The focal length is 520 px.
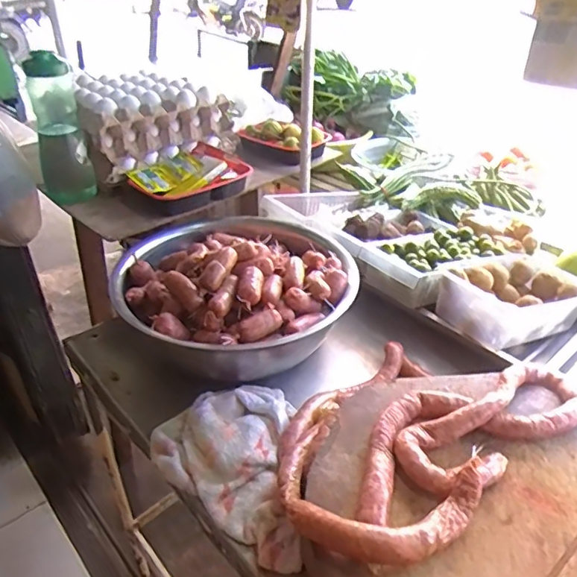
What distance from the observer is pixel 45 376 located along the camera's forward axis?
143.4 centimetres

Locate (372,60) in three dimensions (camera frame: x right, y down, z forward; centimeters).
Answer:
(26.6, -72.5, 164.1)

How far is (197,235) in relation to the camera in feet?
3.105

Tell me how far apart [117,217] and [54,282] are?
150.7cm

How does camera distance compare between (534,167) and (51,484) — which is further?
(51,484)

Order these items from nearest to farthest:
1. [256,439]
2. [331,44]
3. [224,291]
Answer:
[256,439] → [224,291] → [331,44]

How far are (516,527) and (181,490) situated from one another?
1.210 feet

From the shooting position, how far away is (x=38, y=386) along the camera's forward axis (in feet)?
4.735

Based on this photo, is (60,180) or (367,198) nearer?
(60,180)

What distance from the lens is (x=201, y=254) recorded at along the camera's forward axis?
31.05 inches

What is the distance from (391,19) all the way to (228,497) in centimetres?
156.7

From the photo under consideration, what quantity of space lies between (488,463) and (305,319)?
303 millimetres

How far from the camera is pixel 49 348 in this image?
139.1 centimetres

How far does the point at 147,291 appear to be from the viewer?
76.8cm

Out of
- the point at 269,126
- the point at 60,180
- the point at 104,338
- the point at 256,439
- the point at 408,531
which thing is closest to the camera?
the point at 408,531

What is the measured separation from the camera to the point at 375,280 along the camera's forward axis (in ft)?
2.931

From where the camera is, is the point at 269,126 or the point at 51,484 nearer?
the point at 269,126

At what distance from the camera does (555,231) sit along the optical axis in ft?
3.474

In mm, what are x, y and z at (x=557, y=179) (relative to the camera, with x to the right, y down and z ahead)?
(693, -282, 1334)

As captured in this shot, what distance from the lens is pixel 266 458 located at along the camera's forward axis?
632mm

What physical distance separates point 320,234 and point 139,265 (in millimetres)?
314

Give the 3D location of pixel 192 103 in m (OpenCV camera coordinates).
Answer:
(-0.185, -0.357, 1.000)

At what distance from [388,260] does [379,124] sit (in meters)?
0.764
